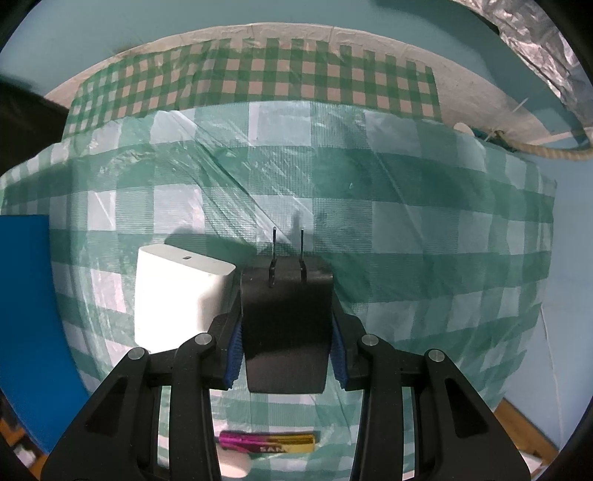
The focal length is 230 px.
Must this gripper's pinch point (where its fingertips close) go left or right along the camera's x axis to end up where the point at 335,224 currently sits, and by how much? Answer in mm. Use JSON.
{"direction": "right", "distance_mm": 26}

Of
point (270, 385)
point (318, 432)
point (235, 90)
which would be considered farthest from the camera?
point (235, 90)

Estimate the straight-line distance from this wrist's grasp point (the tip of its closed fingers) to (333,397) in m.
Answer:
0.085

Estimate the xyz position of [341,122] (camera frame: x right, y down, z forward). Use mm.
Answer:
(32, -69, 119)

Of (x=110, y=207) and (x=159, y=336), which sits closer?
(x=159, y=336)

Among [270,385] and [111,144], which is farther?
[111,144]

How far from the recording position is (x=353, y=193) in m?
0.123

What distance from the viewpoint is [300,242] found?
125 millimetres

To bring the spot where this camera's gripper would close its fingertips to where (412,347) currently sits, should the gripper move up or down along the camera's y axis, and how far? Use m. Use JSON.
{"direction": "down", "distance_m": 0.039}

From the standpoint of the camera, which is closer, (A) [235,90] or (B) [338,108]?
(B) [338,108]

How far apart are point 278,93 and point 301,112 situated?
41.1 cm

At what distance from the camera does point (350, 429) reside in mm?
137

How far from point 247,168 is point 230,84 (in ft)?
1.467

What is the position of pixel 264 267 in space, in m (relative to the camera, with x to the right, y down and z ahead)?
(-0.010, 0.012, 0.096)

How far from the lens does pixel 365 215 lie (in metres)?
0.124

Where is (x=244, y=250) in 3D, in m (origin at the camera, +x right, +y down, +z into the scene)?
(-0.024, 0.006, 0.126)

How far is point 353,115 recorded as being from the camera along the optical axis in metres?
0.118

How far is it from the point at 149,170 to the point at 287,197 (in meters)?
0.090

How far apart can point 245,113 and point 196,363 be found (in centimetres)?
12.8

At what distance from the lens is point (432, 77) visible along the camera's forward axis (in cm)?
40.5

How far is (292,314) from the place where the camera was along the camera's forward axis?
88mm

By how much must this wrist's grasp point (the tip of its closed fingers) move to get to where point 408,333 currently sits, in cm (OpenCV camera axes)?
(8.1, 2.7, 0.0)

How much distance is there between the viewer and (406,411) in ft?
0.441

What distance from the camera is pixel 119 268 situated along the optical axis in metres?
0.127

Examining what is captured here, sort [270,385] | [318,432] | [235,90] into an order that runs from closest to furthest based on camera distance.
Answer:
[270,385], [318,432], [235,90]

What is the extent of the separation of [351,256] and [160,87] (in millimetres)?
635

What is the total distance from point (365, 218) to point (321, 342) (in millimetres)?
72
